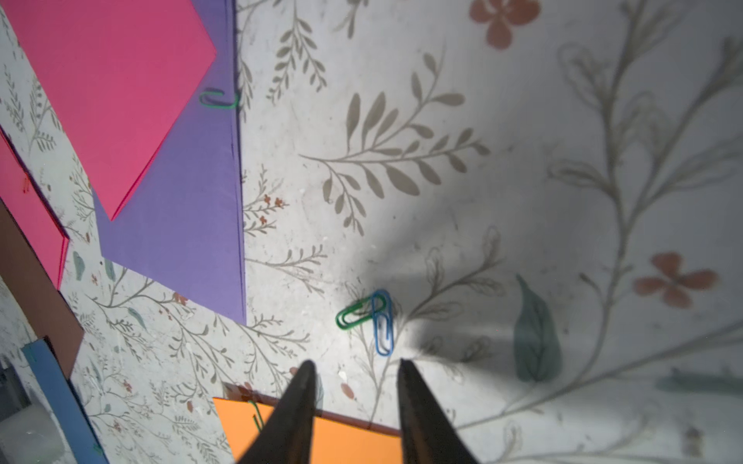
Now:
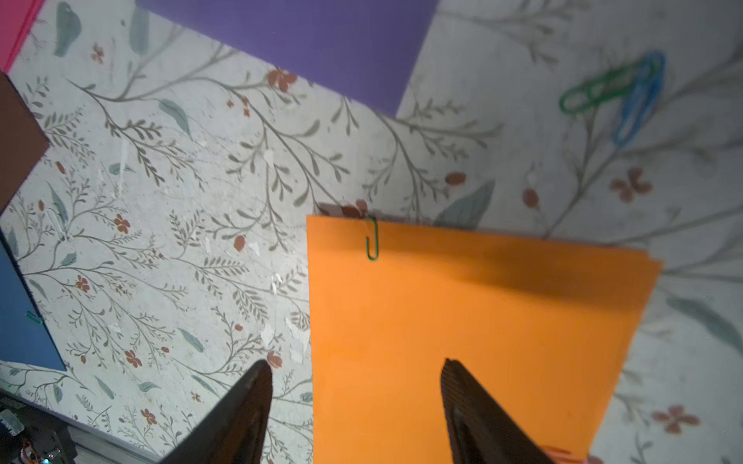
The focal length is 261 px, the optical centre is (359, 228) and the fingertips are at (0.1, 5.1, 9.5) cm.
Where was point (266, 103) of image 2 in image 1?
[177, 312]
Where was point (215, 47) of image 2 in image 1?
[144, 278]
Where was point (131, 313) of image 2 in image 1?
[146, 452]
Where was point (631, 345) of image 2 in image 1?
out of view
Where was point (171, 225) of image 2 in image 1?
[152, 390]
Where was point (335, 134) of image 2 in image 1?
[218, 335]
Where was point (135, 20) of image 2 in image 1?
[106, 261]
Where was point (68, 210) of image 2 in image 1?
[100, 374]
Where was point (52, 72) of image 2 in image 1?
[77, 289]
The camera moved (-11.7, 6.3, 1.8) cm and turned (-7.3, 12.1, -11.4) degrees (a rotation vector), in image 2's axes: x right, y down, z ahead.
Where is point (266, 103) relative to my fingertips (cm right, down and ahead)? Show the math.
Same point in image 1: (177, 312)
Lens distortion: small
With the camera's turn undone = (177, 312) rotated by (7.3, -12.1, 11.4) degrees = (73, 240)
Parallax in x = 73 - 266 = -193 px
Pixels from centre = 73 - 359 = -286 px
Depth = (focal length * move right - pixels from centre * move ahead) / parallax = (261 * (-11.7) - (-286) * 1.8) / (-193) = (-3053.7 - (-514.8)) / (-193) = -2538.9 / (-193) = 13.2 cm
Right of the camera: about -4.7 cm
Down from the camera: about -5.9 cm
Offset = (right, down, depth) - fingertips = (-4.7, -5.9, 13.2) - (0.1, 5.1, 9.5) = (-4.8, -11.0, 3.7) cm
Between the fingers? no
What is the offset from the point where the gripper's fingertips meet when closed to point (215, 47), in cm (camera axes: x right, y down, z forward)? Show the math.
Same point in image 1: (144, 278)
Lens distortion: small
With the camera's turn undone = (144, 278) rotated by (7.3, -12.1, 11.4) degrees = (28, 192)
Parallax in x = 28 - 215 = -187 px
Pixels from centre = 28 - 359 = -331 px
Depth = (focal length * move right - pixels from centre * move ahead) / parallax = (261 * (-11.7) - (-331) * 1.8) / (-187) = (-3053.7 - (-595.8)) / (-187) = -2457.9 / (-187) = 13.1 cm
Right of the camera: about -7.3 cm
Down from the camera: about -8.5 cm
Offset = (right, down, depth) - fingertips = (-7.3, -8.5, 13.1) - (0.1, 5.1, 9.5) = (-7.4, -13.6, 3.6) cm
Between the fingers? no
